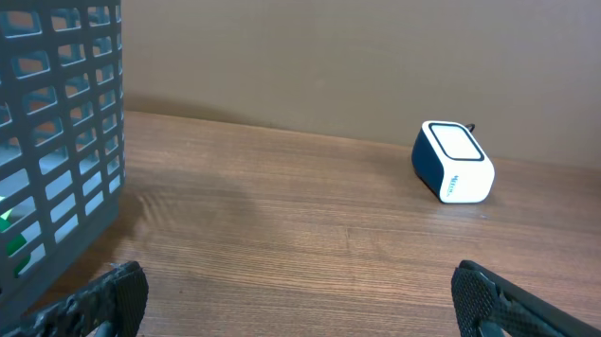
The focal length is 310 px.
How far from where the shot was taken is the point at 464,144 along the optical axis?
0.476 meters

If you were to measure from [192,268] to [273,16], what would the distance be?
421 millimetres

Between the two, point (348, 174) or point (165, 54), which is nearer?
point (348, 174)

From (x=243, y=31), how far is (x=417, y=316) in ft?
1.632

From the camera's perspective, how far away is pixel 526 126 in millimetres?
604

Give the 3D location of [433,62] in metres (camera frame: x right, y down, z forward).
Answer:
(0.239, -0.189, 0.548)

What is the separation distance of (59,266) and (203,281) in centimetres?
12.0

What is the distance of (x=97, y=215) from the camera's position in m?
0.297

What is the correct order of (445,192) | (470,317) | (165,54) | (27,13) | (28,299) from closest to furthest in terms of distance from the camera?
1. (470,317)
2. (27,13)
3. (28,299)
4. (445,192)
5. (165,54)

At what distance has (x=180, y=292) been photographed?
0.901ft

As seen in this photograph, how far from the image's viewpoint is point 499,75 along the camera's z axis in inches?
21.82

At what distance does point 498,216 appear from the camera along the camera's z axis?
1.475 feet

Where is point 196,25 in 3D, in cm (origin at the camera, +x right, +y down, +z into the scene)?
(-18.0, -24.8, 53.0)

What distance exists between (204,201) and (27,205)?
0.188 meters

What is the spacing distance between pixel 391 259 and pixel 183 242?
0.230 meters

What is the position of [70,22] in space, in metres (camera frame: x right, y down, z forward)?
(-0.164, -0.104, 0.218)

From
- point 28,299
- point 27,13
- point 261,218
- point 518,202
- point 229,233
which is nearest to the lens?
point 27,13

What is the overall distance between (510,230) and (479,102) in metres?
0.270

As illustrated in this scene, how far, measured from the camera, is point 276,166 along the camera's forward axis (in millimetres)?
493

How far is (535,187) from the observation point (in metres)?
0.543

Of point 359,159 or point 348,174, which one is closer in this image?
point 348,174

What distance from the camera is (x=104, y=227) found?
1.062 ft

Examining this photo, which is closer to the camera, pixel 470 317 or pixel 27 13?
pixel 470 317
